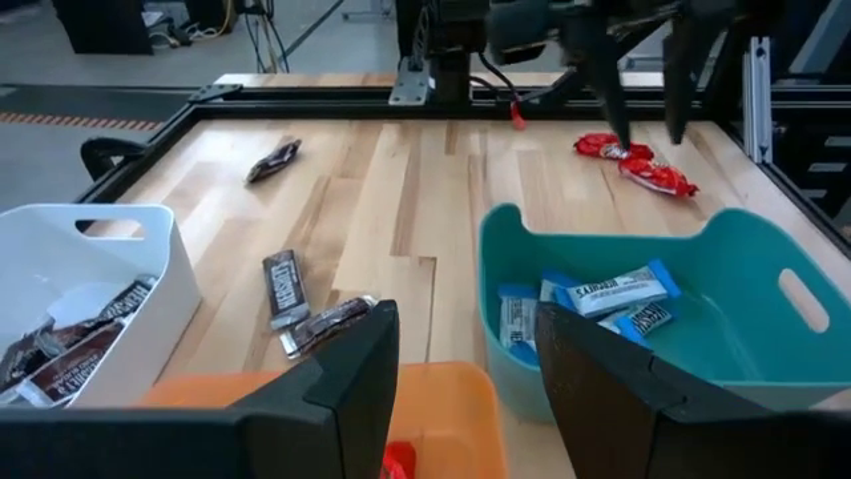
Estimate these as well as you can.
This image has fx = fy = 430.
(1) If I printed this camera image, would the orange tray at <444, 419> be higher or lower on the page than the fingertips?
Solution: Lower
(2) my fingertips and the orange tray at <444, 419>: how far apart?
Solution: 170 millimetres
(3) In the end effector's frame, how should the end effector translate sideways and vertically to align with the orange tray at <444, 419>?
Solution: Left by 1 millimetre and down by 131 millimetres
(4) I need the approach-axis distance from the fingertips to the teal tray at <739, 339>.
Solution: 166 millimetres
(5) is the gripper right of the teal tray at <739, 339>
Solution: No
